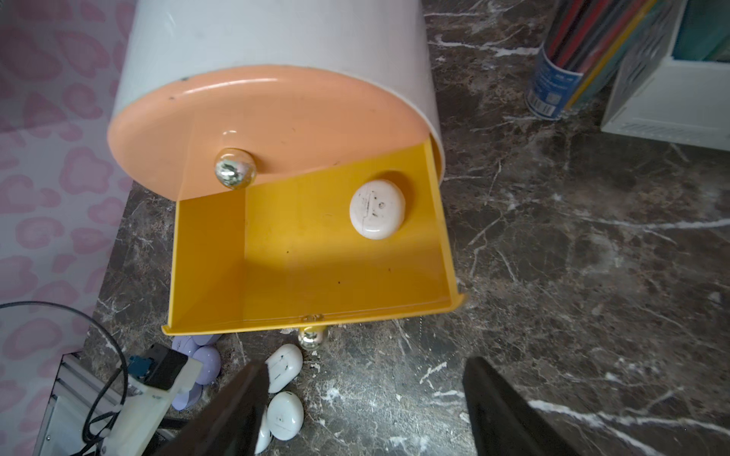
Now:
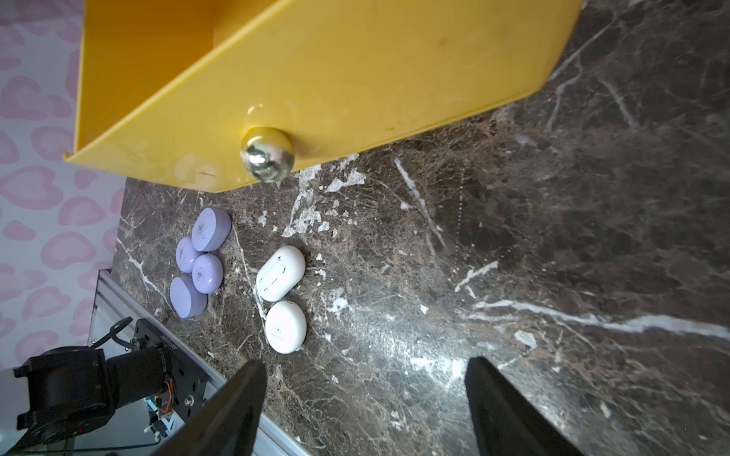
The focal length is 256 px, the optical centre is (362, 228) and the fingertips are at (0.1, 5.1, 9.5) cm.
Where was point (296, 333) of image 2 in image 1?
[295, 421]
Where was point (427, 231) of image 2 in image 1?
[399, 337]
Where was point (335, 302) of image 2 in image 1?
[329, 392]
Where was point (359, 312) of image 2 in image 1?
[349, 400]
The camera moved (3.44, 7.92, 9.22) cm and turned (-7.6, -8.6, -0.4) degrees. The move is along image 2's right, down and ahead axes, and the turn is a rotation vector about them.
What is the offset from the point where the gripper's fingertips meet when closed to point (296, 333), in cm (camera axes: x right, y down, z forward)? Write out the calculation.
Match in image 1: (295, 421)
Lens distortion: small
Without the rotation = (295, 421) rotated by (7.6, 8.6, 0.4) degrees = (338, 368)
Parallax in x = 338 - 296 = 42 px
Pixels from centre = 338 - 362 = -24 px
Depth = (focal length × move right - pixels from centre × move ahead) / parallax = (256 × 3.44 - (-24) × 9.22) / 42 = (880.64 - (-221.28)) / 42 = 1101.92 / 42 = 26.2 cm
Right of the camera ≈ -6.7 cm
Down from the camera ≈ 10.0 cm
Offset = (right, down, depth) - fingertips = (-6.7, 10.0, 26.2) - (0.1, 5.1, 9.5) = (-6.8, 4.9, 16.7) cm
Would closing now pinch that exact spot? no
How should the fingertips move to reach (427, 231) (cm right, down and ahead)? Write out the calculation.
Match in image 1: (399, 337)
Lens distortion: small, but non-square pixels can throw off triangulation
Estimated depth ≈ 21.9 cm
Right of the camera = (x - centre x) × depth / focal length = (427 - 362) × 21.9 / 256 = 5.6 cm
Down from the camera = (y - centre y) × depth / focal length = (231 - 228) × 21.9 / 256 = 0.3 cm
Offset = (right, down, depth) - fingertips = (5.6, 0.3, 21.9) - (0.1, 5.1, 9.5) = (5.5, -4.8, 12.4) cm
Would closing now pinch that exact spot? no
